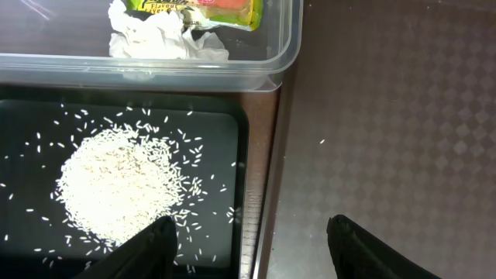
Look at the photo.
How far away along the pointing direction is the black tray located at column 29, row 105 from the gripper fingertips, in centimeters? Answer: About 17.0 cm
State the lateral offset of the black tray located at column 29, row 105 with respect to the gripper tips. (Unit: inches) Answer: Left: 8.7 in
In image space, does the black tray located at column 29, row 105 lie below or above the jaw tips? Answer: Above
